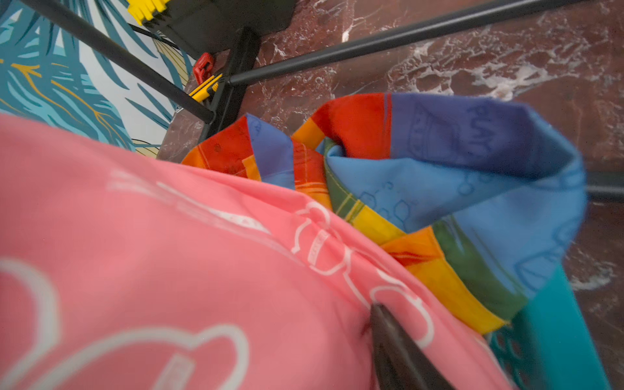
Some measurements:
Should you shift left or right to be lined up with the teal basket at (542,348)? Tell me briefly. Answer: Hmm, right.
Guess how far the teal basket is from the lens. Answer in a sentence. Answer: I'd estimate 8.4 centimeters.
